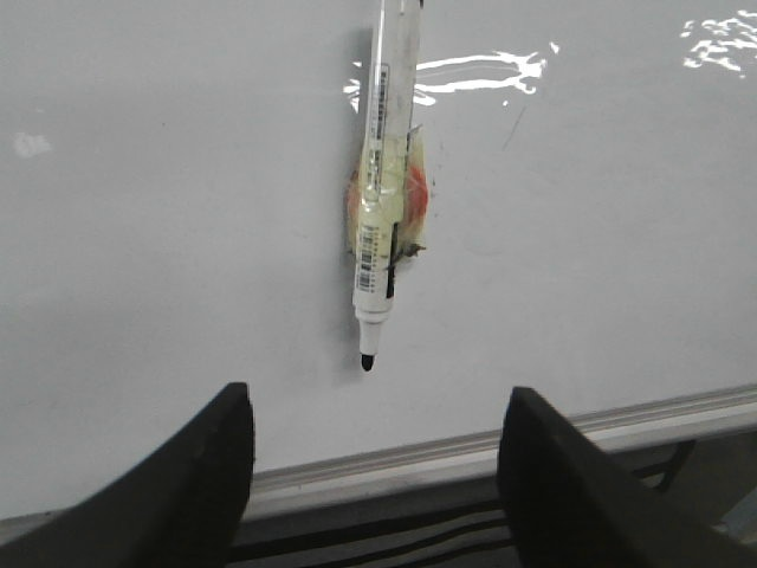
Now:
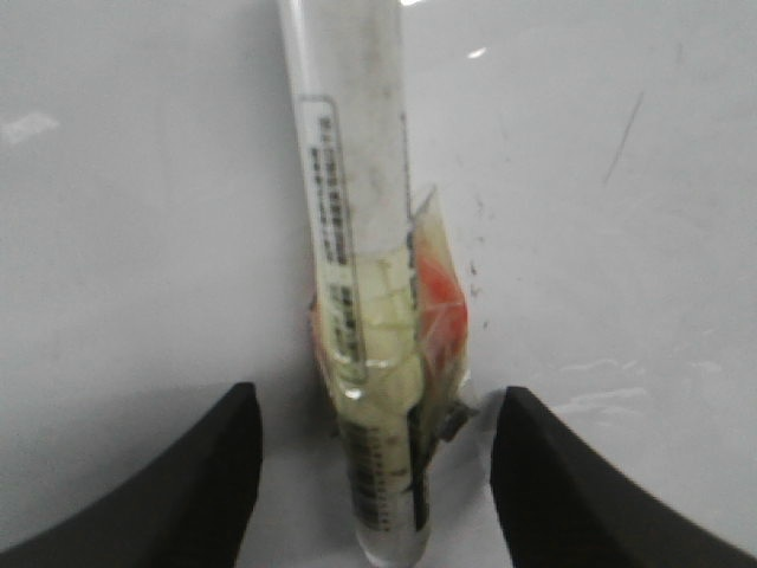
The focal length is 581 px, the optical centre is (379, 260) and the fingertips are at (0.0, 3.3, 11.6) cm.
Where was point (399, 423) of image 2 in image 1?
[389, 227]
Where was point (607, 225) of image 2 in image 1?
[503, 171]
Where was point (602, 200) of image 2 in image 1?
[502, 157]
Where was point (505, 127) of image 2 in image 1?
[458, 108]
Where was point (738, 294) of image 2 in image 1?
[569, 222]
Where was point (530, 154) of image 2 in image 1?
[469, 125]
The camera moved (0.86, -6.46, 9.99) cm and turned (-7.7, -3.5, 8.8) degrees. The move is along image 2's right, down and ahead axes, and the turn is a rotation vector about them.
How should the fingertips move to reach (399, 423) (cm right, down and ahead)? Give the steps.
Same point in image 1: (389, 227)
Lens distortion: small
With the camera's turn undone = (389, 227) rotated by (7.7, 3.5, -8.8) degrees = (414, 144)
Shift in y = 144 - 423 = -279 px
Pixels from centre = 144 - 260 = -116 px
Depth = (focal length · move down - pixels from centre · move ahead) / shift = (581 · (-6.46) - (-116) · 9.99) / (-279) = (-3753.26 - (-1158.84)) / (-279) = -2594.42 / (-279) = 9.3 cm
Right of the camera = (x - centre x) · depth / focal length = (399 - 379) · 9.3 / 581 = 0.3 cm
Down from the camera = (y - centre y) · depth / focal length = (423 - 260) · 9.3 / 581 = 2.6 cm
From the fingertips = (right, down, depth) - fingertips = (0.3, 2.6, 9.3) - (0.0, 3.3, 11.6) = (0.3, -0.7, -2.3) cm
Between the fingers? maybe
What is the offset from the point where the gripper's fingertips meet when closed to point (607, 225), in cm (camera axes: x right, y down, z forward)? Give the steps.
Same point in image 1: (503, 171)
Lens distortion: small
With the camera's turn undone = (503, 171) rotated by (7.7, 3.5, -8.8) degrees = (523, 65)
Shift in y = 65 - 225 = -160 px
Pixels from centre = 65 - 260 = -195 px
Depth = (focal length · move down - pixels from centre · move ahead) / shift = (581 · (-6.46) - (-195) · 9.99) / (-160) = (-3753.26 - (-1948.05)) / (-160) = -1805.21 / (-160) = 11.3 cm
Right of the camera = (x - centre x) · depth / focal length = (607 - 379) · 11.3 / 581 = 4.4 cm
Down from the camera = (y - centre y) · depth / focal length = (225 - 260) · 11.3 / 581 = -0.7 cm
From the fingertips = (right, down, depth) - fingertips = (4.4, -0.7, 11.3) - (0.0, 3.3, 11.6) = (4.4, -4.0, -0.3) cm
Between the fingers? no
